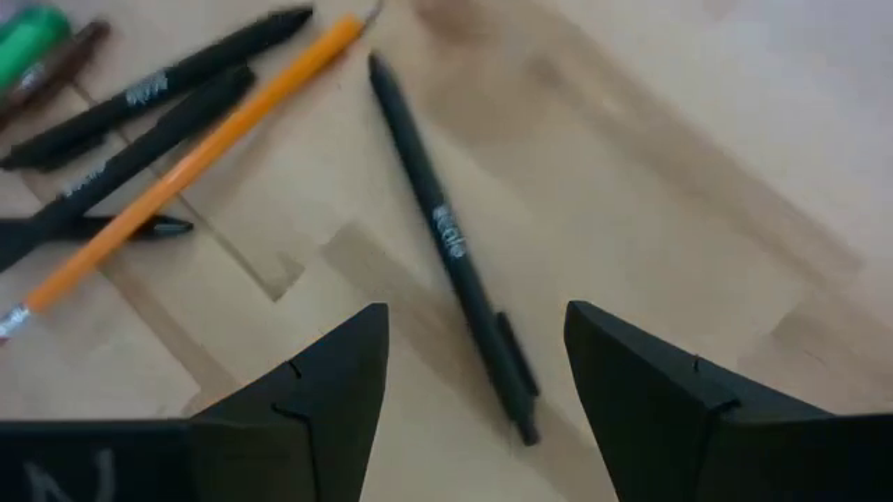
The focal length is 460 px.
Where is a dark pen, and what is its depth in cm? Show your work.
Location: (507, 364)
Edge pixels: (369, 62), (538, 435)
Span in the image = √((538 - 369)² + (435 - 62)²) = 409 px
Real span ≈ 14.6 cm
Distance from the camera = focal length · real span / span in the image = 460 · 14.6 / 409 = 16.4 cm
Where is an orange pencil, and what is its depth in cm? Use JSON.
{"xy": [345, 32], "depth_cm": 16.8}
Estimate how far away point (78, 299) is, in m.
0.184
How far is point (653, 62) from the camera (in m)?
0.155
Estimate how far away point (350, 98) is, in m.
0.171
